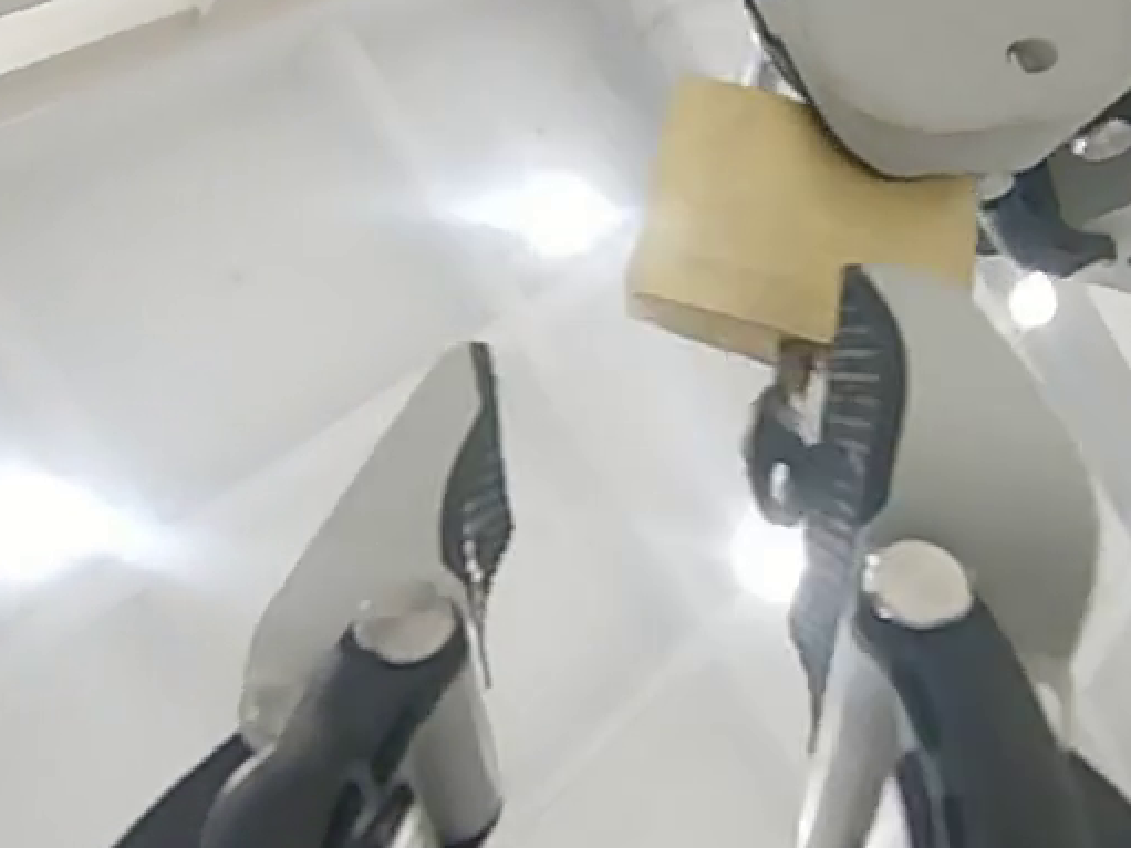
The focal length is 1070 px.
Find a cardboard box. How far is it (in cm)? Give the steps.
Pixel: (755, 226)
Edge pixels: (647, 196), (973, 278)
Apparent size = sqrt((973 - 647)^2 + (278 - 196)^2) = 336 px
True size: about 4.6 cm
Depth = focal length * true size / apparent size = 1070 * 4.6 / 336 = 14.6 cm
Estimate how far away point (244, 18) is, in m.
2.983
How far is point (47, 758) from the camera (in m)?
2.428
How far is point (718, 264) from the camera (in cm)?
14.7
